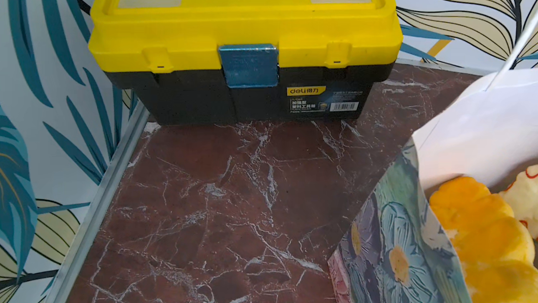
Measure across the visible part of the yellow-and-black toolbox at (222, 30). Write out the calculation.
True size ≈ 34.9 cm
Edge pixels: (92, 33), (400, 27)
Size in pixels = √((400 - 92)² + (33 - 27)²) = 308 px
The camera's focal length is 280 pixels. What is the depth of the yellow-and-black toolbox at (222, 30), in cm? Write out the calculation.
Distance from the camera = focal length × true size / size in pixels = 280 × 34.9 / 308 = 31.7 cm
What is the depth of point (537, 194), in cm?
22.1
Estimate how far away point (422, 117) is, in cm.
47.2
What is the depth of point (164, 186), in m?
0.415
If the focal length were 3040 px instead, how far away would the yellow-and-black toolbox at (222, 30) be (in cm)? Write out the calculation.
Distance from the camera = focal length × true size / size in pixels = 3040 × 34.9 / 308 = 344.5 cm
